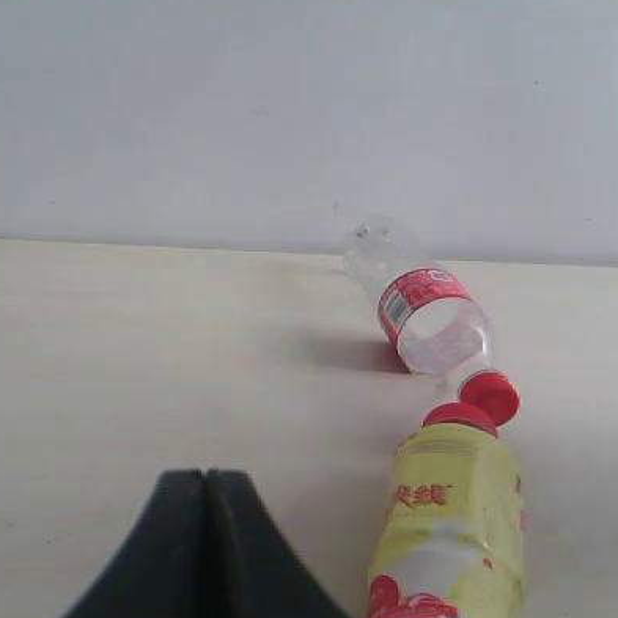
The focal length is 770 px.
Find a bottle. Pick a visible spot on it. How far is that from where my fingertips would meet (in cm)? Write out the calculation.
Where the fingertips would meet: at (213, 528), depth ≈ 12.0 cm
Bottle: at (445, 577), depth ≈ 30.2 cm
Forward = object depth - fingertip depth = 30.2 - 12.0 = 18.2 cm
Right of the fingertips ≈ 9.2 cm
Down from the fingertips ≈ 6.7 cm
Distance = √(forward² + right² + down²) = √(18.2² + 9.2² + 6.7²) = 21.5 cm
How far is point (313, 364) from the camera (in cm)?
54.3
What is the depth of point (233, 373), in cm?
52.3
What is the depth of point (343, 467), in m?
0.45
